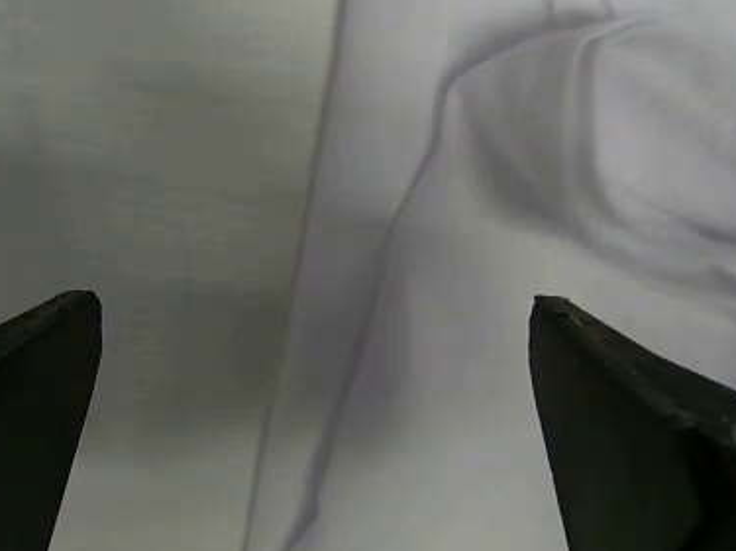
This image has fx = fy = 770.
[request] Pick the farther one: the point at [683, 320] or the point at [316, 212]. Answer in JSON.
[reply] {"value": "point at [683, 320]"}
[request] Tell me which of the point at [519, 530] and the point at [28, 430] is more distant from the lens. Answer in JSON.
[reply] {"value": "point at [519, 530]"}
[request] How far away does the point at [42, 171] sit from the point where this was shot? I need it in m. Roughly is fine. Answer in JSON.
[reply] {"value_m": 0.17}
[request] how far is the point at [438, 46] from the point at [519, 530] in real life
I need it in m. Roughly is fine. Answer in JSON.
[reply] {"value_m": 0.17}
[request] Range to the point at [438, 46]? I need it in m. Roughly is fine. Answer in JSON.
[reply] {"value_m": 0.18}
